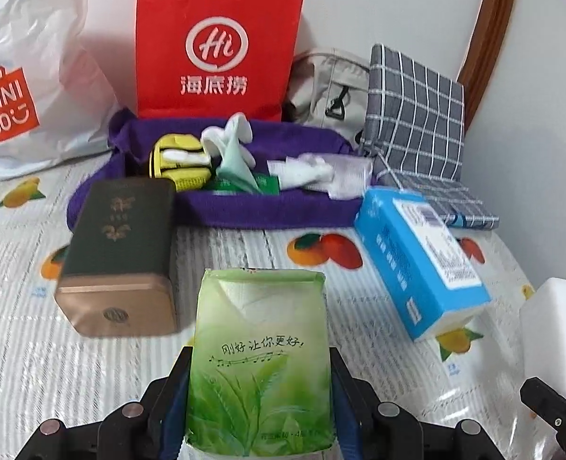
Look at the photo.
In this image, the depth of the surface at column 416, row 276 is roughly 23.5 cm.
The surface at column 246, row 79 lies at a distance from the surface at column 230, row 333 of about 39.4 cm.
The segment joining the surface at column 108, row 258 and the surface at column 159, row 355 has a length of 7.9 cm.
In camera coordinates, the surface at column 159, row 355 has a depth of 18.2 cm.
The camera is separated from the surface at column 108, row 258 by 16.1 cm.
The surface at column 230, row 333 is more remote from the camera than the surface at column 435, row 437 by 4.0 cm.
The photo places the surface at column 246, row 79 at a depth of 39.1 cm.
